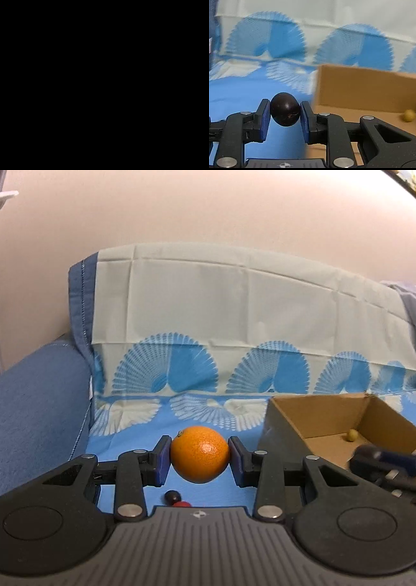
Question: distance from the dark round fruit at (x=284, y=113) to point (x=224, y=129) (centimeters)? Leave out the unit.
Answer: 5.8

Question: Am I right that the dark round fruit at (x=284, y=113) is closer to the camera than point (x=400, y=5), or not? (yes/no)
Answer: Yes.

Question: Given point (x=235, y=130) and point (x=386, y=59), return the one closer to the camera.
Answer: point (x=235, y=130)

Question: Point (x=248, y=13) is how far from point (x=360, y=66) (centimeters)? Leave out the unit.
Answer: 41.0

Question: Of point (x=224, y=129) and point (x=248, y=13), which has the smaller depth?
Answer: point (x=224, y=129)

Question: Quick one: depth of point (x=278, y=147) (centimeters)? Leave out the unit.
Answer: 37.2

